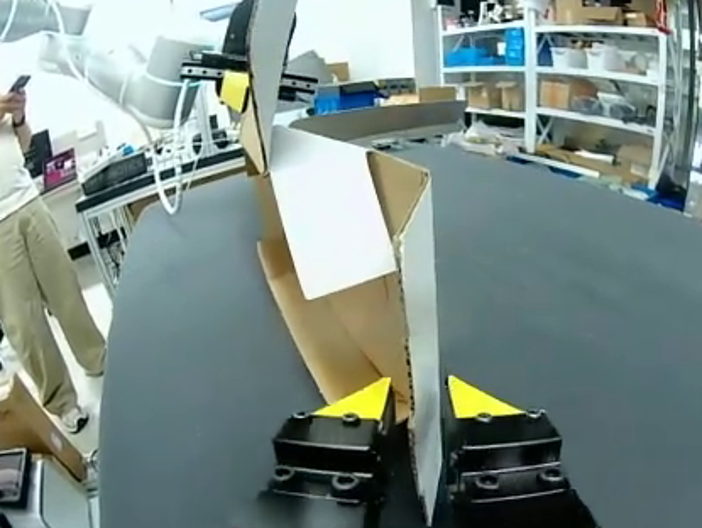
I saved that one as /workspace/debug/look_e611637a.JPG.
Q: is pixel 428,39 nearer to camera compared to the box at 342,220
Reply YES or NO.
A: NO
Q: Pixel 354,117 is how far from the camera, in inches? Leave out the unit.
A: 77.1
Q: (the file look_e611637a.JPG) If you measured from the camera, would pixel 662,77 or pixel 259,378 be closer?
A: pixel 259,378
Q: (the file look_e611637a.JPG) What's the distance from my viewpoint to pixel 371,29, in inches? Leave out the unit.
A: 124.9
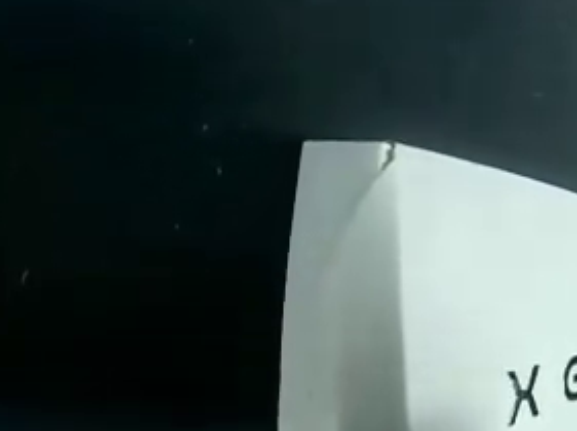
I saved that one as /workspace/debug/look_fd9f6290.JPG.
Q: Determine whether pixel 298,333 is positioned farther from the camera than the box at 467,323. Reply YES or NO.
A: YES
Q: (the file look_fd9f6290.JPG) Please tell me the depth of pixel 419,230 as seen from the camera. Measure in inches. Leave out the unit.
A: 3.8
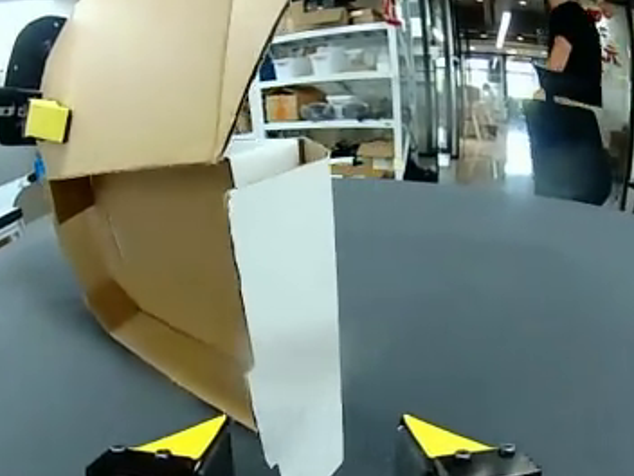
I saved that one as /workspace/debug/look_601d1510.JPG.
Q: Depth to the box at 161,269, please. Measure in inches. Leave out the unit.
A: 9.4
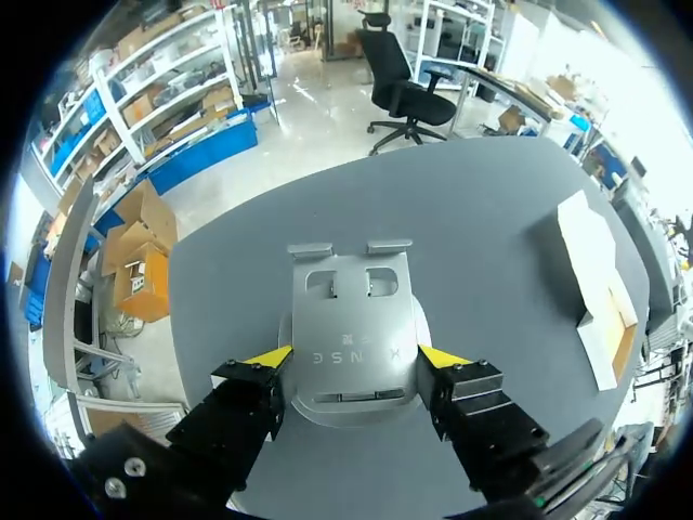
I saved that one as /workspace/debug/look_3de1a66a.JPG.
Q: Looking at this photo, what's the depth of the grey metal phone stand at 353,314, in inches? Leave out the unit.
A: 4.3
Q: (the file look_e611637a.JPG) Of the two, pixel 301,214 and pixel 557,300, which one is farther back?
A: pixel 557,300
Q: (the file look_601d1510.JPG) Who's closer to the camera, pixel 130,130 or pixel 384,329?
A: pixel 130,130
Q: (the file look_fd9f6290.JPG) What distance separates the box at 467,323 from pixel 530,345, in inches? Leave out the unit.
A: 1.1
